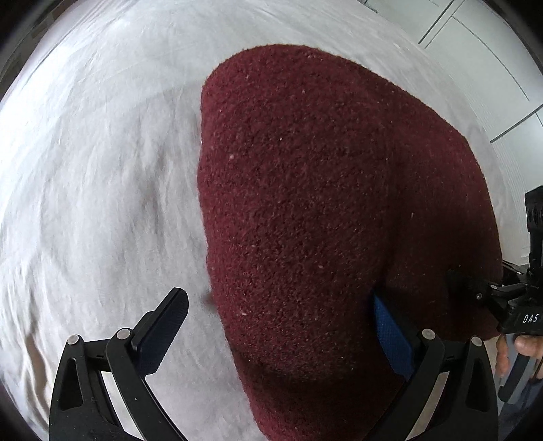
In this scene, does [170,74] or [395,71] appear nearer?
[170,74]

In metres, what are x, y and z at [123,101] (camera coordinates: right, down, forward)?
(-0.110, -0.093, 0.105)

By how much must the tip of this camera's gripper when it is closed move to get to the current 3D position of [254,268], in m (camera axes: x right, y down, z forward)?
(-0.007, -0.019, -0.048)

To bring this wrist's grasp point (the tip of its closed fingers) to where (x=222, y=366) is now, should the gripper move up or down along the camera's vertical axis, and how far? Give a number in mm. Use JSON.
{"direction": "down", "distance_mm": 44}

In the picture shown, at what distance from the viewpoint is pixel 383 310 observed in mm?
85

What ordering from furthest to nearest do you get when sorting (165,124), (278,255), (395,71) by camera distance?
(395,71)
(165,124)
(278,255)

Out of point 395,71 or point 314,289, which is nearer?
point 314,289

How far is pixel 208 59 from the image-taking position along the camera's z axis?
5.31 inches

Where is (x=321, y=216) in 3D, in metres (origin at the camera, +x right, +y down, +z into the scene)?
(0.019, -0.004, 0.083)

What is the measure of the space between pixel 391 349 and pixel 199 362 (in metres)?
0.100

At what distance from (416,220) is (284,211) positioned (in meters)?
0.082

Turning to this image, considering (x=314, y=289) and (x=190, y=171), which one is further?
(x=190, y=171)

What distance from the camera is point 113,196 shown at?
0.344 feet

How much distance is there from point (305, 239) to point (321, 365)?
2.50 inches

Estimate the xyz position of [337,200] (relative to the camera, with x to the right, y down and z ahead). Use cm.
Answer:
(2.7, -1.1, 8.4)

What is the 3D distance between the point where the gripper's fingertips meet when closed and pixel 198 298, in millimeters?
48

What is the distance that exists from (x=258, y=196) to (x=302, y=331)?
0.197 ft

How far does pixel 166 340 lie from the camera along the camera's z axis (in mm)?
76

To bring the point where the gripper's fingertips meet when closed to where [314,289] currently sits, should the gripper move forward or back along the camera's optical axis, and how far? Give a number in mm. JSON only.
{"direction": "back", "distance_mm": 48}

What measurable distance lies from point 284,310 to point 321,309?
0.016m

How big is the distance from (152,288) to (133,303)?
1.7 cm

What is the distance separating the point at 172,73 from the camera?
0.398 feet

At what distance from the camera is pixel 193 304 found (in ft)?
0.339

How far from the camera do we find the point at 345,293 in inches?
3.43

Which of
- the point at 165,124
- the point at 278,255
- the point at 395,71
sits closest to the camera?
the point at 278,255

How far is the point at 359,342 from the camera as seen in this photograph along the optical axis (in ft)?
0.296

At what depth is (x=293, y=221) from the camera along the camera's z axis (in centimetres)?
8.1
